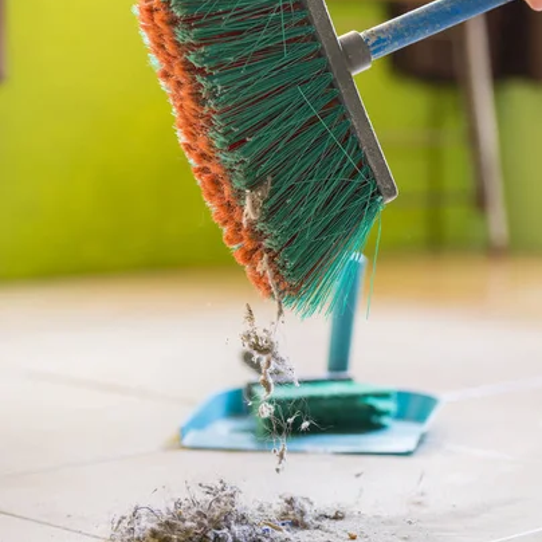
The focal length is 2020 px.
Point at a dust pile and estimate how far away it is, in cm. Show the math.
Location: (213, 526)
Edges: (109, 539), (342, 513)
Size in pixels = √((342 − 109)² + (539 − 513)²) = 234 px
True size ≈ 18.6 cm
Depth = focal length × true size ÷ size in pixels = 2020 × 18.6 ÷ 234 = 160.6 cm
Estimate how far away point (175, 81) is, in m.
1.693
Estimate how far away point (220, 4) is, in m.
1.677
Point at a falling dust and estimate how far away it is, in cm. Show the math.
Location: (267, 344)
Edges: (251, 191), (281, 470)
Size in pixels = √((281 − 251)² + (470 − 191)²) = 281 px
True size ≈ 23.8 cm
Depth = focal length × true size ÷ size in pixels = 2020 × 23.8 ÷ 281 = 171.1 cm
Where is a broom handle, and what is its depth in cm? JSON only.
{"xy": [450, 11], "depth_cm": 171.9}
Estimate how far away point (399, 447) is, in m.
1.926
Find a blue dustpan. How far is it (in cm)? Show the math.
Location: (243, 428)
Edges: (181, 431), (436, 399)
Size in pixels = √((436 − 181)² + (431 − 399)²) = 257 px
True size ≈ 26.1 cm
Depth = focal length × true size ÷ size in pixels = 2020 × 26.1 ÷ 257 = 205.1 cm
